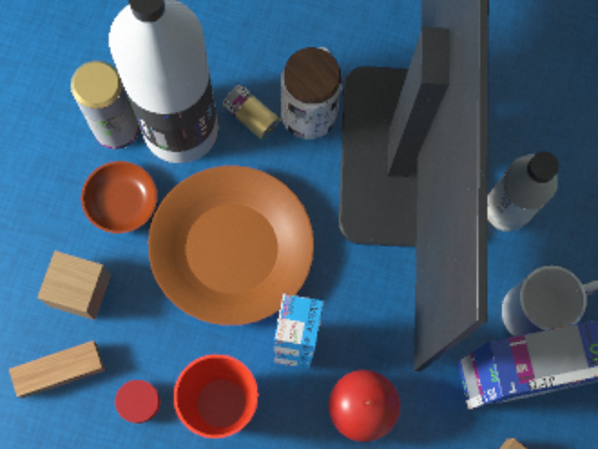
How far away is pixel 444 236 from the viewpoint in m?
0.852

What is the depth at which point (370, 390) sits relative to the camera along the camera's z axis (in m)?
1.005

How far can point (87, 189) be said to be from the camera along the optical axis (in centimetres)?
111.2

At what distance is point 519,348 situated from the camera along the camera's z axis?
92.3 cm

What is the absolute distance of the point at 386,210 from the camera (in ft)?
3.671

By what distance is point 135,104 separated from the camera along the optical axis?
0.998 m

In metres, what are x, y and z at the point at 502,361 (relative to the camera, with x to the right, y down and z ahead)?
(0.198, 0.133, 0.919)

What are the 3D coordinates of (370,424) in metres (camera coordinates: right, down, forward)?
(0.075, 0.211, 0.999)

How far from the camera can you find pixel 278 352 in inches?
38.91

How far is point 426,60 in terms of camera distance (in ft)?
2.871

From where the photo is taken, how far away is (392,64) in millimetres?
1178
